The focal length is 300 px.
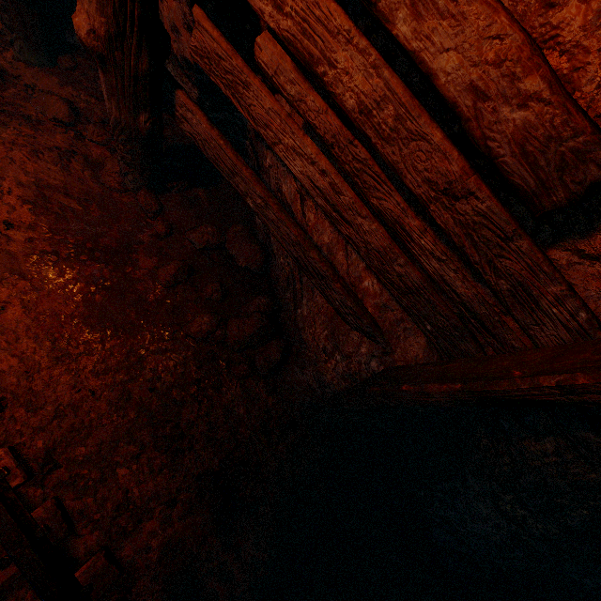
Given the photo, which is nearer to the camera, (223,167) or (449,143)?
(449,143)

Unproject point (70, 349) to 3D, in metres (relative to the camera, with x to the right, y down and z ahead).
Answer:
(-1.64, 0.35, 2.14)

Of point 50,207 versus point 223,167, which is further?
point 50,207

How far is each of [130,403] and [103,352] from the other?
42cm

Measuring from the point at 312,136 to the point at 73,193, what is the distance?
2034 mm

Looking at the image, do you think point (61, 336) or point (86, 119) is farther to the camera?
point (86, 119)

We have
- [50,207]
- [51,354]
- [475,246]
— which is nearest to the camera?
[475,246]

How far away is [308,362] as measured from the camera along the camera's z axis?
249 cm

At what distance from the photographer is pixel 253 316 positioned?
259 centimetres

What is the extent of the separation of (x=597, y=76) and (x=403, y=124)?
1.85 feet

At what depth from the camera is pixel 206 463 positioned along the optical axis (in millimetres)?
2248

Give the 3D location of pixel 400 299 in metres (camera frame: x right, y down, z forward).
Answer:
(0.56, -0.01, 1.69)

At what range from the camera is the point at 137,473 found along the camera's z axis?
6.88ft

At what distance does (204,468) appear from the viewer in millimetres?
2252

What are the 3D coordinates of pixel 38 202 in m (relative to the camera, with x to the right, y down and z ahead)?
(-2.05, -0.77, 2.35)

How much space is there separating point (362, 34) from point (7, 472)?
282cm

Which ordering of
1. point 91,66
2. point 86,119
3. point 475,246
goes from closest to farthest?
point 475,246 < point 86,119 < point 91,66

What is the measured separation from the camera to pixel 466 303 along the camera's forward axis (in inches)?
56.3

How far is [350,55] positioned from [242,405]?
2330mm

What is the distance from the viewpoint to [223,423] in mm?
2393

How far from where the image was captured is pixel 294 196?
2383 millimetres

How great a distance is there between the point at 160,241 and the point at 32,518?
2039 millimetres

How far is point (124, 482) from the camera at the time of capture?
2.04 m
